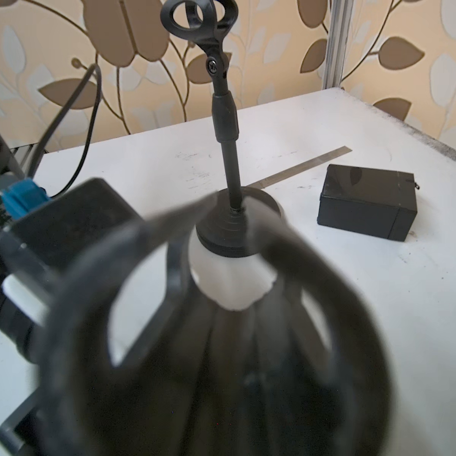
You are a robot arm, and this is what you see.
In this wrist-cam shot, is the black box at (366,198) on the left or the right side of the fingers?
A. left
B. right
B
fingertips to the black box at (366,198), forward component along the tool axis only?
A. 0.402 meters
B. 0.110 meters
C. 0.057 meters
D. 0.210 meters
D
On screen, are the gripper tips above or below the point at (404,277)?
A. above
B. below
B
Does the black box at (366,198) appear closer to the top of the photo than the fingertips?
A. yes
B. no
A
